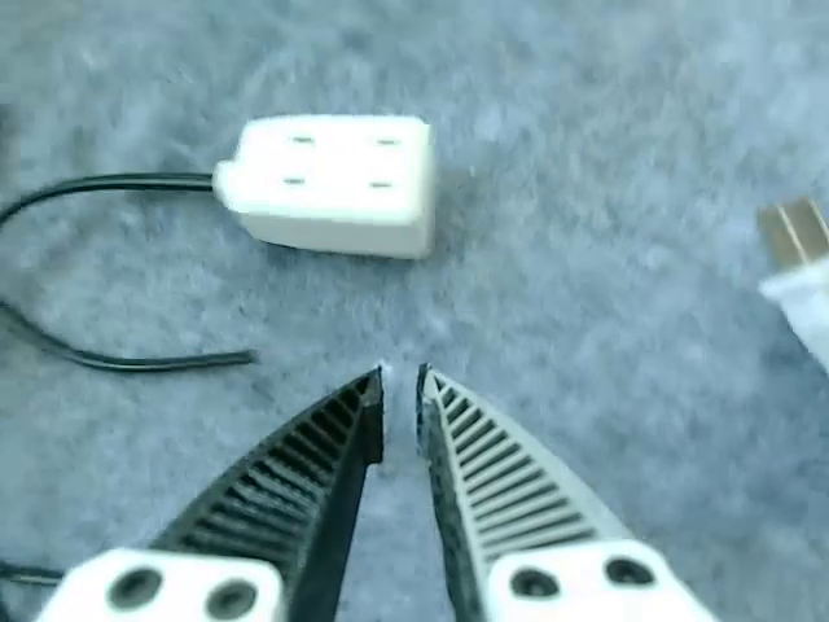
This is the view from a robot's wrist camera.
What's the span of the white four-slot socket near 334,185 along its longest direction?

Around 2.3 inches.

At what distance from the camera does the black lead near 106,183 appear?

Around 6.7 inches.

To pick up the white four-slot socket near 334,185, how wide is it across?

Around 1.4 inches.

